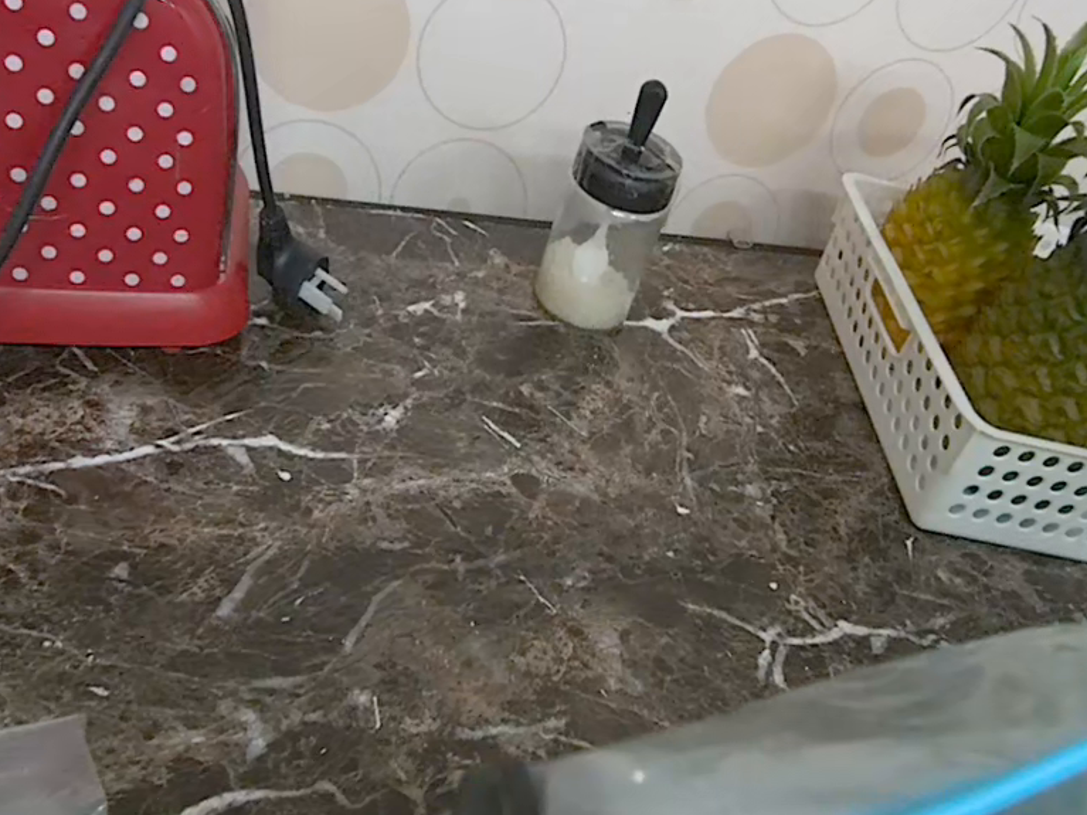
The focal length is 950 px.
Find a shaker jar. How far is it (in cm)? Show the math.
Location: (627, 163)
Opposite edges: (574, 325), (657, 81)
Span in the image = √((657 - 574)² + (325 - 81)²) = 258 px
Real span ≈ 15.1 cm
Depth = focal length × real span / span in the image = 950 × 15.1 / 258 = 55.6 cm
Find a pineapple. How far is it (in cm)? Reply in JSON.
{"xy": [1070, 359], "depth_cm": 51.9}
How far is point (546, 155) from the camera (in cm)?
70.9
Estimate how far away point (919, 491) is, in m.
0.543
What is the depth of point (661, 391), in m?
0.578
